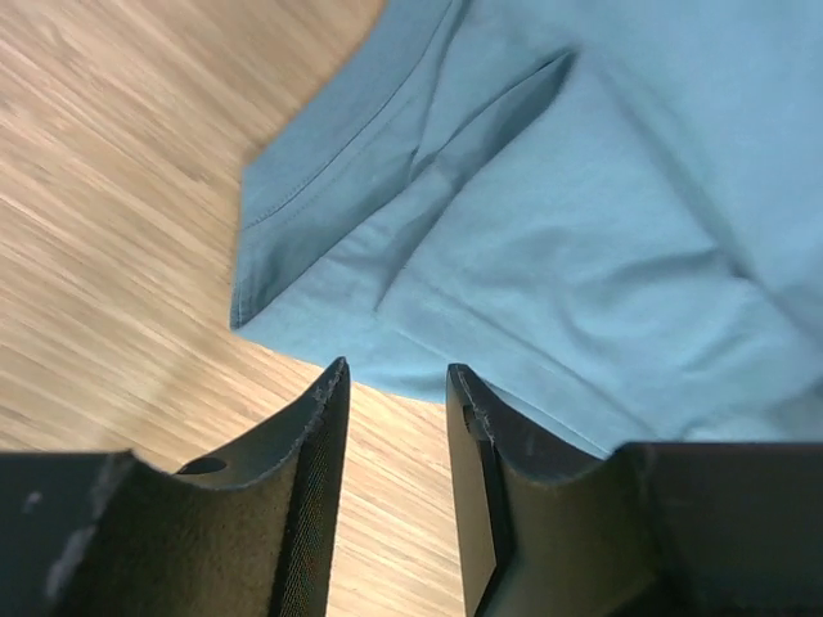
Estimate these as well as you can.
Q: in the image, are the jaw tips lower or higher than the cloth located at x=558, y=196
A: lower
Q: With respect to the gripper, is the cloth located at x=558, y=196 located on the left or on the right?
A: right
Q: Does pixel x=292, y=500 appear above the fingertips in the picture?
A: no
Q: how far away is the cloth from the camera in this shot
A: about 21.6 centimetres
